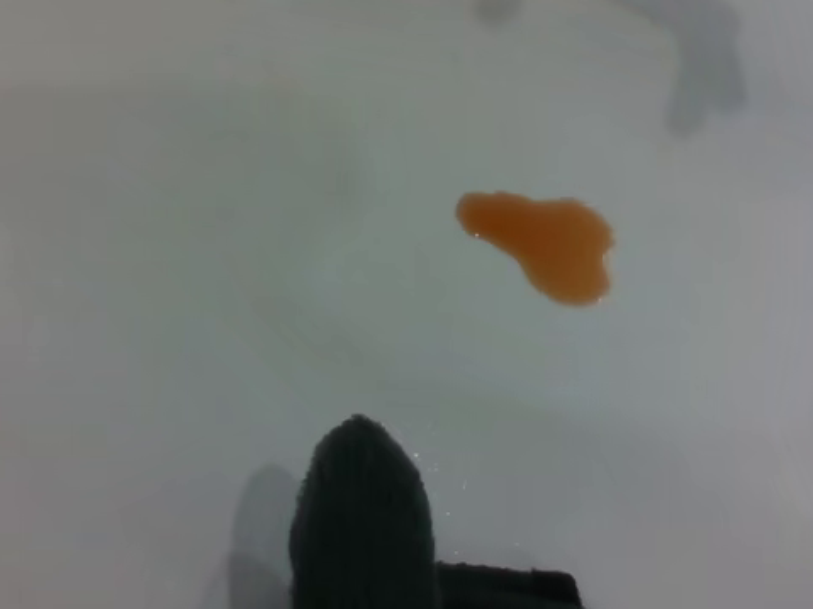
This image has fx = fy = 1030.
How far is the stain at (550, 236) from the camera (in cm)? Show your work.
True size: about 4.0 cm
Opposite edges: (496, 193), (608, 284)
Size in the image = sqrt((608 - 496)^2 + (284 - 193)^2) = 144 px
Depth = focal length * true size / size in the image = 1030 * 4.0 / 144 = 28.6 cm
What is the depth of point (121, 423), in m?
0.23
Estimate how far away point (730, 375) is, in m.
0.28
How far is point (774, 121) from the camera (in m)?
0.35
